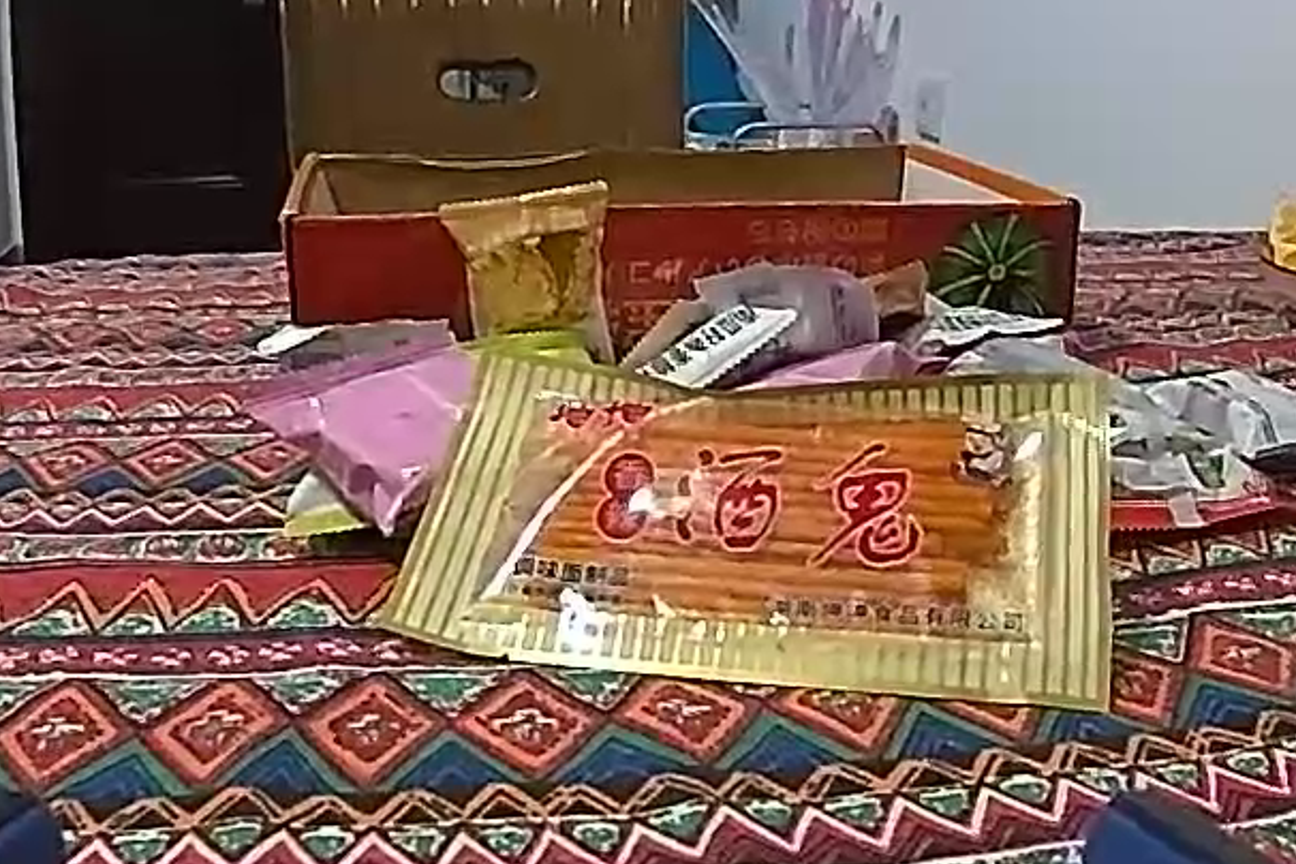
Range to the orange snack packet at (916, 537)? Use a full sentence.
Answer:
The range from the camera to the orange snack packet at (916, 537) is 0.381 meters.
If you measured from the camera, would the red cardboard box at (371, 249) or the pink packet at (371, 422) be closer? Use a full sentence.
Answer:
The nearer to the camera, of the red cardboard box at (371, 249) and the pink packet at (371, 422), is the pink packet.
